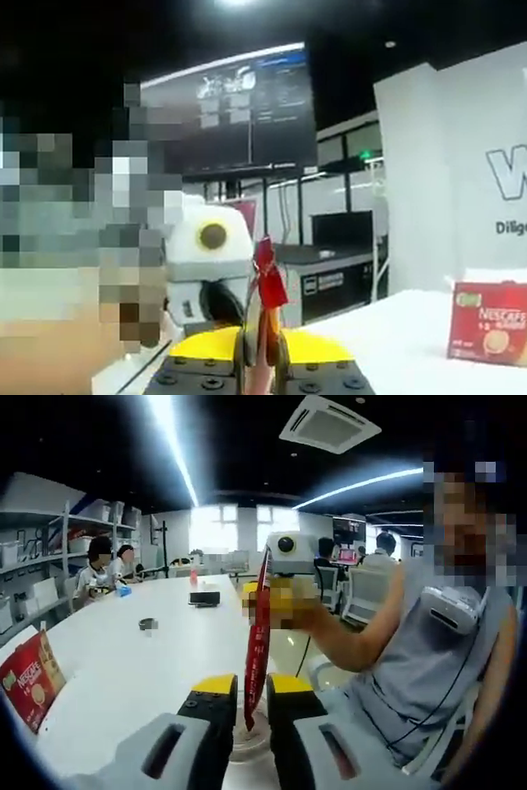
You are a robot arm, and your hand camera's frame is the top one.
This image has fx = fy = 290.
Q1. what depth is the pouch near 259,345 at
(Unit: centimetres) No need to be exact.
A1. 10 centimetres from the camera.

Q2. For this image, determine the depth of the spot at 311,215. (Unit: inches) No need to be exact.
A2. It's about 181 inches away.

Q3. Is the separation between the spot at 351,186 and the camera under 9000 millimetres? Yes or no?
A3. yes

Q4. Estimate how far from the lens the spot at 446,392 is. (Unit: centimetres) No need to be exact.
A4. I'd estimate 34 centimetres.

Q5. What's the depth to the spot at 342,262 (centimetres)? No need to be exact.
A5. 251 centimetres, roughly.

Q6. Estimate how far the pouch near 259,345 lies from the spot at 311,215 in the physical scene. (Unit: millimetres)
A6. They're about 4557 millimetres apart.

